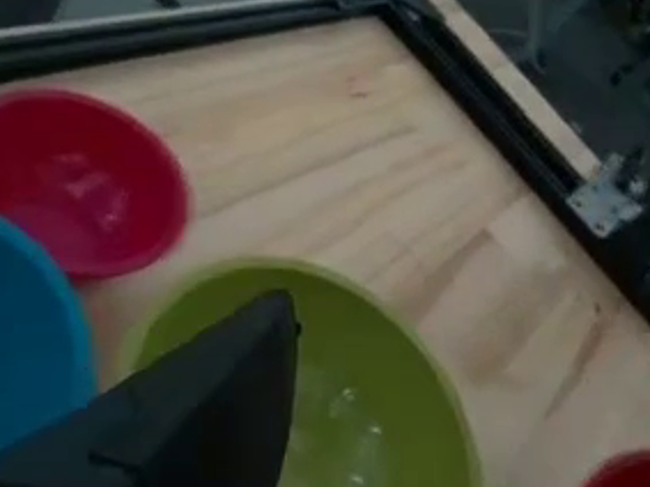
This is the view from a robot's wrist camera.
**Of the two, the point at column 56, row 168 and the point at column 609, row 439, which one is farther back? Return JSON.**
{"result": "point at column 609, row 439"}

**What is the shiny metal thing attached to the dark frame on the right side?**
A metal bracket or hinge

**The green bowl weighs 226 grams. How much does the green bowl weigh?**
The green bowl weighs 226 grams.

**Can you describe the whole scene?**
A pale wooden work surface edged by a black frame holds several colourful round bowls, including pink-red, blue and green ones. A dark gripper part reaches in from the lower left, over the green bowl. Part of a dim room can be seen beyond the frame.

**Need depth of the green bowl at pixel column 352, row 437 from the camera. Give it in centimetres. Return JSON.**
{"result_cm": 42.5}

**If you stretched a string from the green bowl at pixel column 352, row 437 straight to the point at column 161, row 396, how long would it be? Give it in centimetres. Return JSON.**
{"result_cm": 36.3}

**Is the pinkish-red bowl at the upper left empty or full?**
It looks empty.

